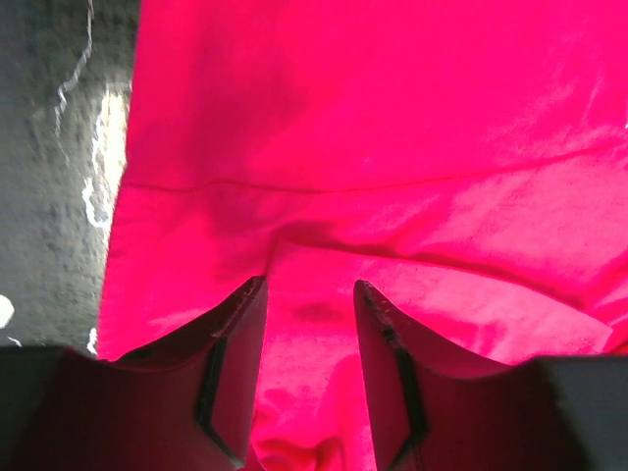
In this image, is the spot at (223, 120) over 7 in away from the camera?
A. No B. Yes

A.

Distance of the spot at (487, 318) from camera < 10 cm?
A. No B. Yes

A.

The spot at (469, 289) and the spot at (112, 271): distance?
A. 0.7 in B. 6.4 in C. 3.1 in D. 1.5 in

B.

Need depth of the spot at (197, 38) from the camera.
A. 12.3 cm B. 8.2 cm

A.

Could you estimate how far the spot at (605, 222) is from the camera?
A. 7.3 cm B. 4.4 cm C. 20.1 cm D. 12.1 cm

C.

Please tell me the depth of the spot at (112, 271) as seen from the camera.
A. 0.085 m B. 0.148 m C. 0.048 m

B.

